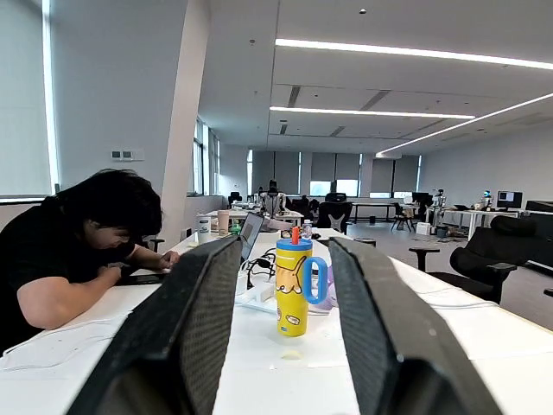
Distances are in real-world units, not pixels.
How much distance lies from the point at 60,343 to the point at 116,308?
176mm

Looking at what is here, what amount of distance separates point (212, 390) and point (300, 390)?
42.1 cm

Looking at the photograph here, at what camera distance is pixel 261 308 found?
698mm

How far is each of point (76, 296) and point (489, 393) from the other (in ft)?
2.802

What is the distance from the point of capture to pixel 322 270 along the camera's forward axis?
0.530m

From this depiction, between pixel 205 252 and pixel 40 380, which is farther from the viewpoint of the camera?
pixel 40 380

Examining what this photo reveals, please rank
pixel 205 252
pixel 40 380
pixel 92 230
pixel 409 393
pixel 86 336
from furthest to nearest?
pixel 92 230
pixel 86 336
pixel 40 380
pixel 205 252
pixel 409 393

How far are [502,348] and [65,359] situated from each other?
2.842 ft

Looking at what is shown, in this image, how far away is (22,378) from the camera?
0.424 m

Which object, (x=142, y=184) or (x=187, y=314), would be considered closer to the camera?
(x=187, y=314)

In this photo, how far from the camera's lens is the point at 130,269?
1018 mm

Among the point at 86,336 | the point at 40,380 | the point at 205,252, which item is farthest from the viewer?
the point at 86,336

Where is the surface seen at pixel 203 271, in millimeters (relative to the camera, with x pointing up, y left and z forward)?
(-12, 20, 68)

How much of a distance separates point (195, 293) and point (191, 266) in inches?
0.41

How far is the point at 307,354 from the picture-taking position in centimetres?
51.8

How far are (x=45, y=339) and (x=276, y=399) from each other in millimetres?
511

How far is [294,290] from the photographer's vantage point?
0.566 meters

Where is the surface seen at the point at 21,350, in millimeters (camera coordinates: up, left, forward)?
(-243, 508, 500)

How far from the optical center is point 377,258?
7.5 cm

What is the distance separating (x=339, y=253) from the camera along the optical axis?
0.281 ft

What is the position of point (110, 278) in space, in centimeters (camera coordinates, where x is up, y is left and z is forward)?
(-17.0, 55.2, 84.3)

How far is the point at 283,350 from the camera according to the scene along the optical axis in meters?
0.530

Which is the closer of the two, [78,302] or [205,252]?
[205,252]
